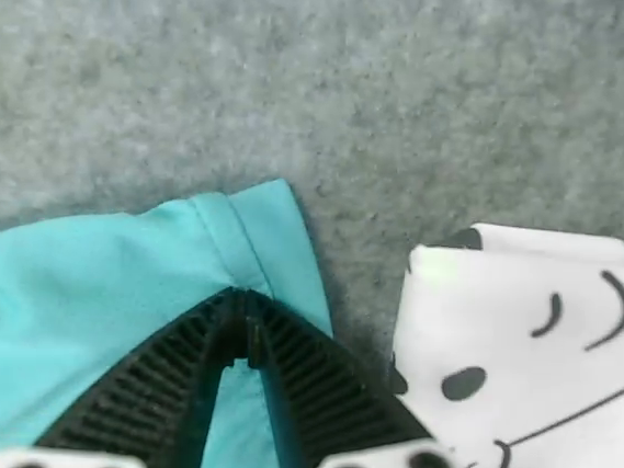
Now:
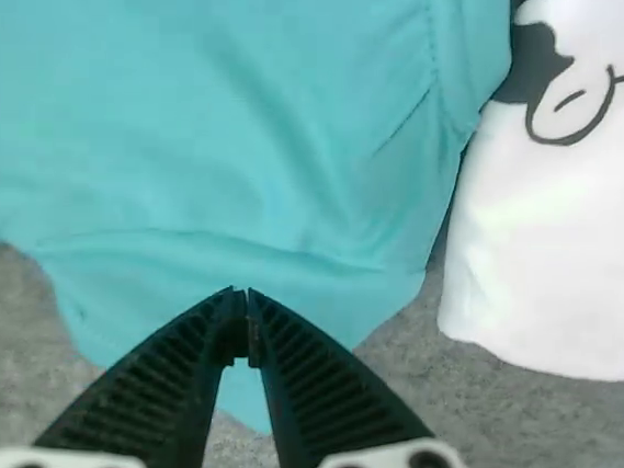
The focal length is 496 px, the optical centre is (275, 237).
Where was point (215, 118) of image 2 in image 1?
out of view
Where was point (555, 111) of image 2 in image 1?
out of view
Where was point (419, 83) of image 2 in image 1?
hidden
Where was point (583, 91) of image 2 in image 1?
[477, 466]
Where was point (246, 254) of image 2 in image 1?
out of view
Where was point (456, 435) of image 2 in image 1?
out of view
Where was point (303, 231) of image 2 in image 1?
out of view
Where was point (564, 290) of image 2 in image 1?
out of view
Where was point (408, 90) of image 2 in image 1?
hidden
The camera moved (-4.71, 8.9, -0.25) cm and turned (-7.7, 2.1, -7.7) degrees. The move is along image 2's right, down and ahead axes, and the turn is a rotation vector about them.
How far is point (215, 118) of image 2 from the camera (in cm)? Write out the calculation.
In image 1: out of view, so can't triangulate
Depth ≈ 16.6 cm
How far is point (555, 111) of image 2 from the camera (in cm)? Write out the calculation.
In image 1: out of view, so can't triangulate
Depth ≈ 14.4 cm
